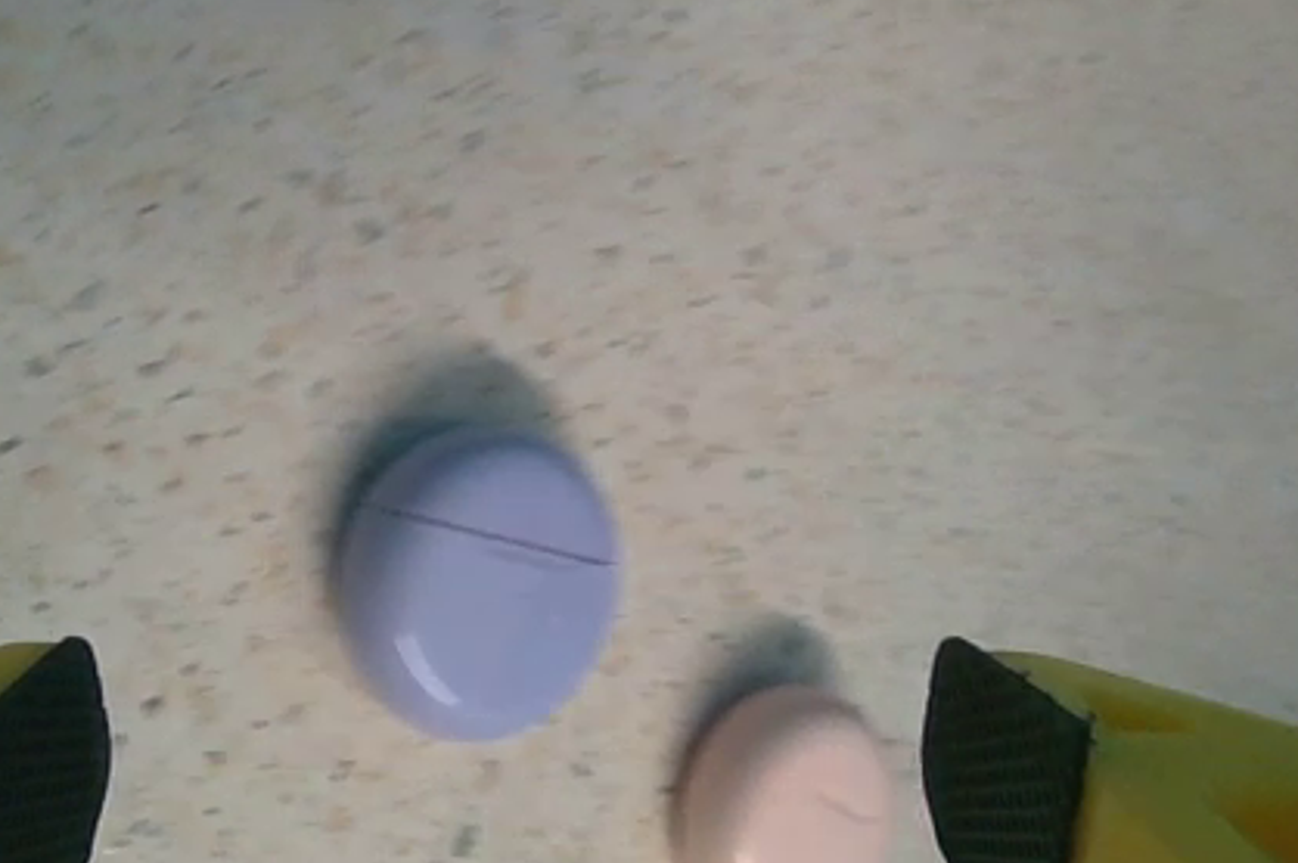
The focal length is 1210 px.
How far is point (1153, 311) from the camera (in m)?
0.348
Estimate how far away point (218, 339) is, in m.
0.183
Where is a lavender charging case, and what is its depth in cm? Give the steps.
Location: (476, 578)
Edges: (476, 429), (476, 740)
Size in pixels = 740 - 429 = 311 px
Actual size ~ 4.8 cm
Distance from the camera = focal length * actual size / size in pixels = 1210 * 4.8 / 311 = 18.7 cm
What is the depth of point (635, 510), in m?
0.231
